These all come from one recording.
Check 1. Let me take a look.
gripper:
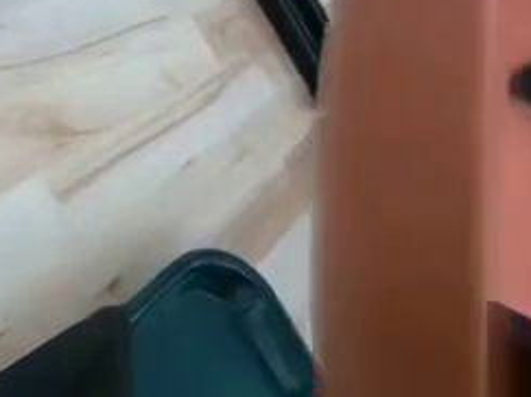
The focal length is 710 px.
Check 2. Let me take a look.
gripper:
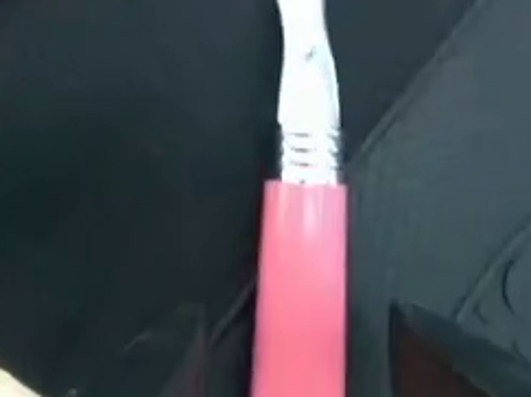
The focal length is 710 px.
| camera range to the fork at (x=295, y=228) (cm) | 11.3 |
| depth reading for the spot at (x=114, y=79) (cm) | 11.3 |
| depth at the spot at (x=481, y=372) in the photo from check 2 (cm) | 8.1 |
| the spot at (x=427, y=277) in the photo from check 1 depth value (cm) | 9.8 |
